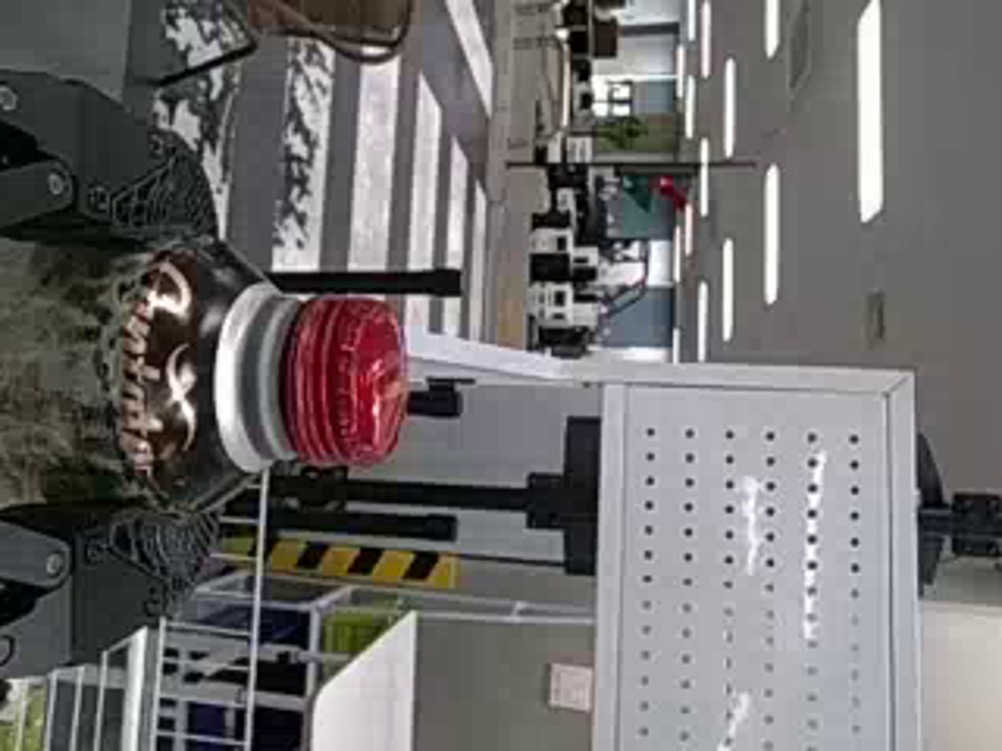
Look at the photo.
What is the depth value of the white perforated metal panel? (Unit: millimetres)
427
